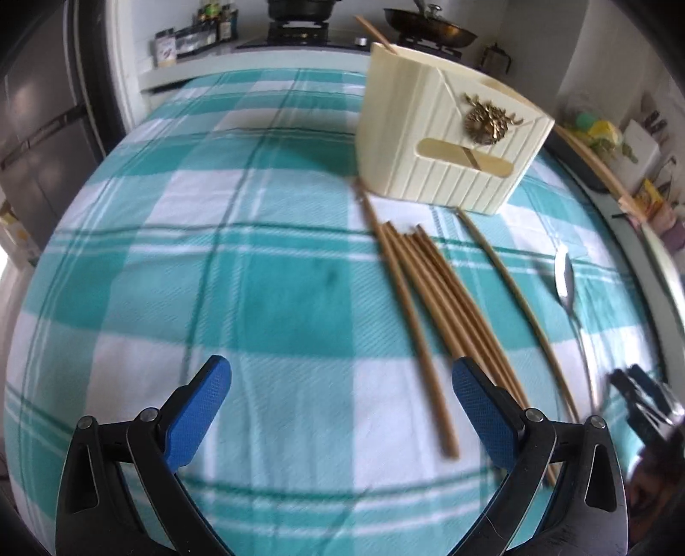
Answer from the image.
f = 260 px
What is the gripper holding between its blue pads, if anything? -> Nothing
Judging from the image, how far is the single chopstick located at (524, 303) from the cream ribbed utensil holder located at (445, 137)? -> 14.8 cm.
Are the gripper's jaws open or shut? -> Open
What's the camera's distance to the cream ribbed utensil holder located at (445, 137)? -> 16.8 cm.
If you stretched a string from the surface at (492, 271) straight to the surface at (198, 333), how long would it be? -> 22.4 cm.
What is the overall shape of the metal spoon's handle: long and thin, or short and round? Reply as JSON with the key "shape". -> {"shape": "long and thin"}
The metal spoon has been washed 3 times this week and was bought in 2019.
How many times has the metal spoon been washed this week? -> 3 times
